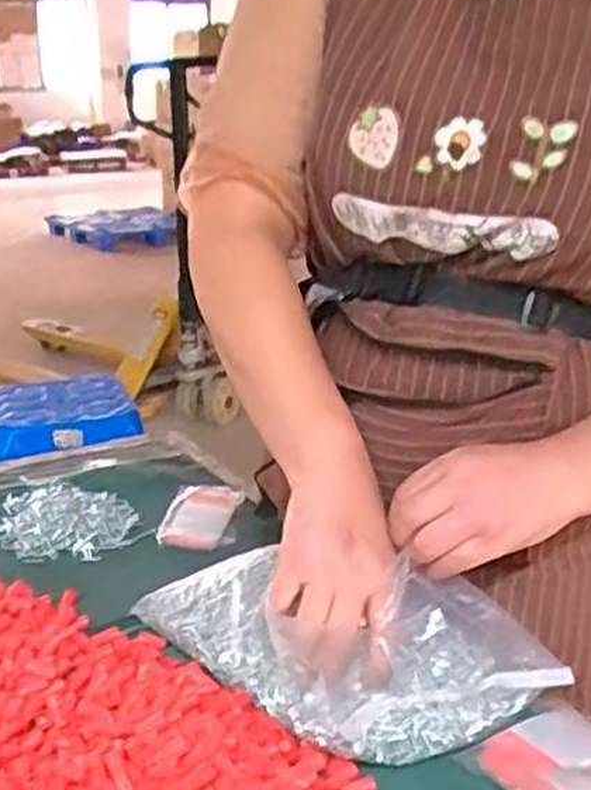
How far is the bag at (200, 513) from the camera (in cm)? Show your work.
Edges: (157, 541), (243, 492)
Real size ≈ 9.9 cm
Apparent size = sqrt((243 - 157)^2 + (541 - 492)^2) = 99 px
Focal length ≈ 910 px
Depth = focal length * real size / apparent size = 910 * 9.9 / 99 = 91.0 cm
